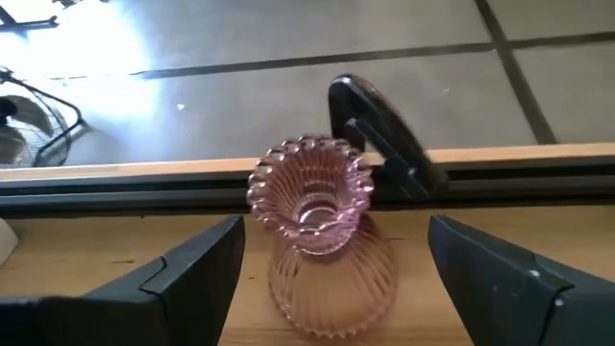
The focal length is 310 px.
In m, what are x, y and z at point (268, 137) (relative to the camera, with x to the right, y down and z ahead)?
(-0.205, -0.159, 1.409)

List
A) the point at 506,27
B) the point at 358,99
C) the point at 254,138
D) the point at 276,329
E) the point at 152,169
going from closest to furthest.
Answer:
the point at 276,329 < the point at 358,99 < the point at 152,169 < the point at 254,138 < the point at 506,27

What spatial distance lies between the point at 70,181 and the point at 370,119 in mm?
197

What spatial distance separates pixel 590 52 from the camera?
4.887 feet

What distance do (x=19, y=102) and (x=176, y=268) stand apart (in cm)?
196.5

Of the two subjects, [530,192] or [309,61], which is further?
[309,61]

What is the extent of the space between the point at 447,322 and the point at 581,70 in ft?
5.994

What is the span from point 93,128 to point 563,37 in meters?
2.457

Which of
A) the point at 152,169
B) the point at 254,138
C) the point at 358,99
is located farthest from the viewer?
the point at 254,138

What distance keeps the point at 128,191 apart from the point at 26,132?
5.817ft

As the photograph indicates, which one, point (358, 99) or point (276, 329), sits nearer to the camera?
point (276, 329)

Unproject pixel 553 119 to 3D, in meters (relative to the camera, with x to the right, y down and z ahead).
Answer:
(1.003, -0.223, 1.288)

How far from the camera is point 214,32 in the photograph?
2.006m

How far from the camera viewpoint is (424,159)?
0.516 feet

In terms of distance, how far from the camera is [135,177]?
198 millimetres

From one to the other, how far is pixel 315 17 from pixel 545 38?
127.1 centimetres

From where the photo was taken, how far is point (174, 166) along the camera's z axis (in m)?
0.204

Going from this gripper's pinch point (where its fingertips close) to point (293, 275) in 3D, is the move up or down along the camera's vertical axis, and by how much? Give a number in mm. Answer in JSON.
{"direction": "down", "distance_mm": 35}

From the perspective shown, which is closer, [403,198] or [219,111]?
[403,198]

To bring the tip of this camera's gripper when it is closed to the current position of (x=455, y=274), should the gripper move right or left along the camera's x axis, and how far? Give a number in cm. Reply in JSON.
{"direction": "right", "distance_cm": 3.1}

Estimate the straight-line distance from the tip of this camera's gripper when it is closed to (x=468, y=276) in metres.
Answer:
0.041

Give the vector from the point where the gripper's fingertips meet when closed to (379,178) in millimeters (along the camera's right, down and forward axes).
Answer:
(27, -16, 69)

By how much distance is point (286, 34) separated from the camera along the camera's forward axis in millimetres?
1892

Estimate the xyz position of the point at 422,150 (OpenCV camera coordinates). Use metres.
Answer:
(0.055, -0.012, 0.158)

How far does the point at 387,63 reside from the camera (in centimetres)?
161.9

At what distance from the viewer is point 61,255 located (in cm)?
19.6

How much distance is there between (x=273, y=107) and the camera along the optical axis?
5.014 feet
